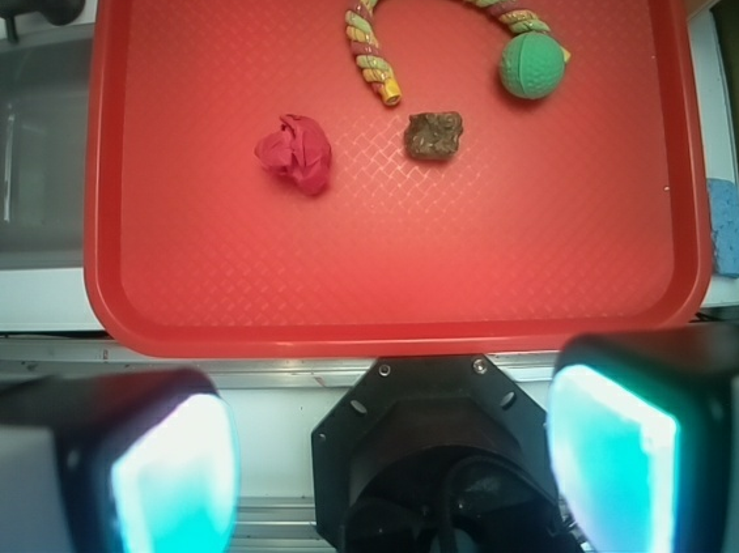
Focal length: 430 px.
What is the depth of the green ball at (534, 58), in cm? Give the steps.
True size ≈ 4.2 cm
Opposite edges: (522, 98), (542, 33)
Apparent size = √((542 - 522)² + (98 - 33)²) = 68 px
Distance from the camera = focal length · true size / apparent size = 430 · 4.2 / 68 = 26.6 cm
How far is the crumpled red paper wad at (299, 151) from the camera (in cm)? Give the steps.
True size ≈ 4.0 cm
Opposite edges: (271, 134), (329, 169)
Apparent size = √((329 - 271)² + (169 - 134)²) = 68 px
Distance from the camera = focal length · true size / apparent size = 430 · 4.0 / 68 = 25.3 cm
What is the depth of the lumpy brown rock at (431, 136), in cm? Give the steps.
True size ≈ 3.6 cm
Opposite edges: (403, 136), (459, 136)
Apparent size = 459 - 403 = 56 px
Distance from the camera = focal length · true size / apparent size = 430 · 3.6 / 56 = 27.6 cm
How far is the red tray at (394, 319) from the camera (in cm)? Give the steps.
True size ≈ 40.7 cm
Opposite edges: (89, 141), (700, 141)
Apparent size = 700 - 89 = 611 px
Distance from the camera = focal length · true size / apparent size = 430 · 40.7 / 611 = 28.6 cm
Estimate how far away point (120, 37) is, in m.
0.286
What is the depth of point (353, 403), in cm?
26.1
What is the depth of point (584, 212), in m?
0.290
